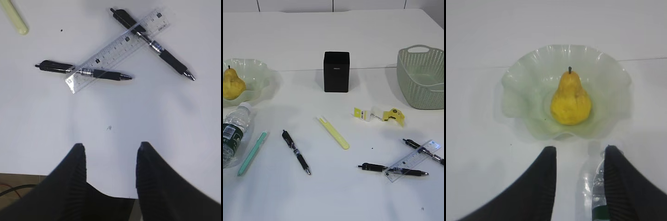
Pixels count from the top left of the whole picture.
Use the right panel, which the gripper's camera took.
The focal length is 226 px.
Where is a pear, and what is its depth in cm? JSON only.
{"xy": [570, 99], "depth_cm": 34.5}
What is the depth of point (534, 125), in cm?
35.6
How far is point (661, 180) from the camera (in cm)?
33.4
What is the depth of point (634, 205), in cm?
6.9
